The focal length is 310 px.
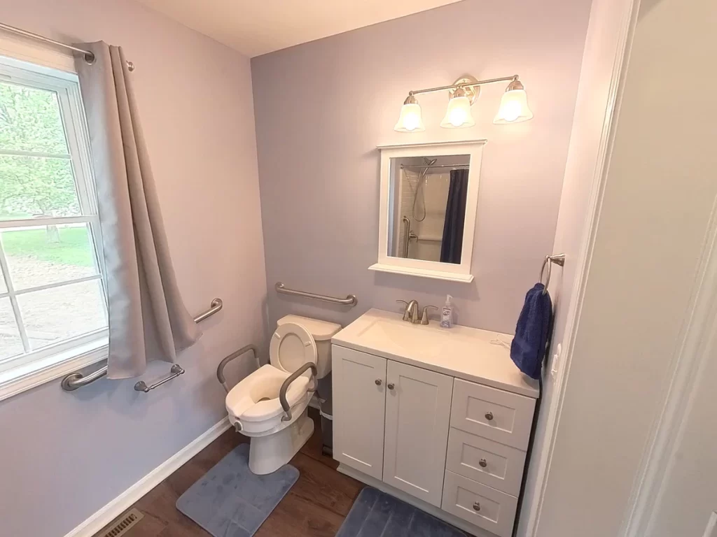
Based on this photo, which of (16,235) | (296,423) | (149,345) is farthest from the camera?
(296,423)

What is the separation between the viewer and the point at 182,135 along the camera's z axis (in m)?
1.62

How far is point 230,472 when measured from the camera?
1786 mm

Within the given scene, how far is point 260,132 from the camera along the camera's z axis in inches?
79.2

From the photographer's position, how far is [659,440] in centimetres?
61

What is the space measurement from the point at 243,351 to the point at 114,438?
2.30 ft

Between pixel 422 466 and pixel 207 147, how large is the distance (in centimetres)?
200

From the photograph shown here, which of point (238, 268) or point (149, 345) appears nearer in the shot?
point (149, 345)

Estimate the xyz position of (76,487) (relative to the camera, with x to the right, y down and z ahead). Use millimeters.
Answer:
(-1257, 979, 1395)

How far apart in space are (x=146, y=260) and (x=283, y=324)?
0.85 m

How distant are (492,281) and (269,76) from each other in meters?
1.75

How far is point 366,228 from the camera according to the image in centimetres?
182

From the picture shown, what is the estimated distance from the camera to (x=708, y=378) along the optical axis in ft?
1.83

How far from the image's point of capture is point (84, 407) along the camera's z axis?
1.38 m

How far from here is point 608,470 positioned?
67 centimetres

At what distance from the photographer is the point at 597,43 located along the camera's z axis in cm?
94

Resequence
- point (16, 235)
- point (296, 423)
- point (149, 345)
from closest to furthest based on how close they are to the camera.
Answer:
point (16, 235)
point (149, 345)
point (296, 423)

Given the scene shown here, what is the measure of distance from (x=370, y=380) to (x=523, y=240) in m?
0.99

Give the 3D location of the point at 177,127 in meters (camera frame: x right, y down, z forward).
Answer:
(-0.92, -0.72, 1.60)

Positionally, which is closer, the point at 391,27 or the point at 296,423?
the point at 391,27

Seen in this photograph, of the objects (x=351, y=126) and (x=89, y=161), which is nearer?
(x=89, y=161)

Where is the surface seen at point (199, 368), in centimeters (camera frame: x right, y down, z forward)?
(-96, 60, 189)

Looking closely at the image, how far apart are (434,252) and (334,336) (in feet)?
2.25
